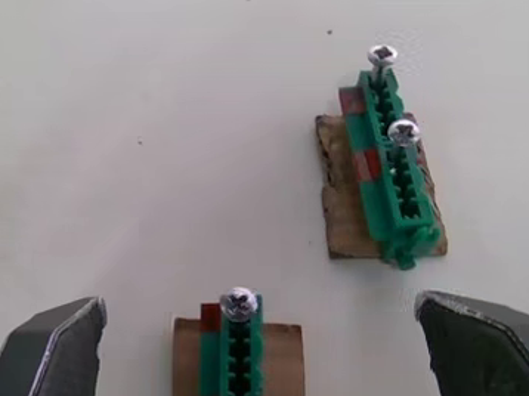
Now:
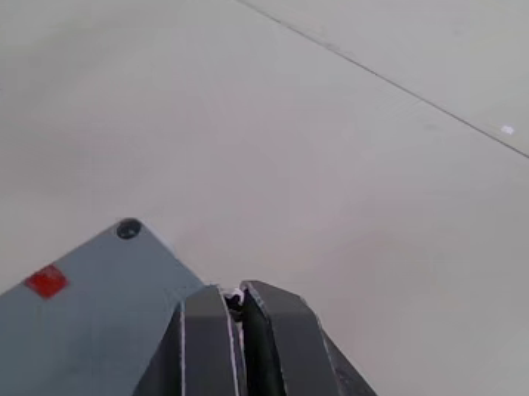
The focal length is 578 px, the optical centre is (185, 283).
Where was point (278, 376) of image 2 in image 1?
on the gripper
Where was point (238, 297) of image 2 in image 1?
on the gripper
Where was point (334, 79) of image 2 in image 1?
out of view
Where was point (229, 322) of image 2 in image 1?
on the gripper
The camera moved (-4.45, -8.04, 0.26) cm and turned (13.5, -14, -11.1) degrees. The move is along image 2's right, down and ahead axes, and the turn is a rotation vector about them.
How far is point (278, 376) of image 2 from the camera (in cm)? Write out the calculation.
In image 1: it moves with the camera, so can't triangulate
Depth by eye ~ 6.8 cm
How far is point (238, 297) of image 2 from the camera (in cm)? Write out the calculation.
In image 1: it moves with the camera, so can't triangulate
Depth by eye ~ 9.0 cm
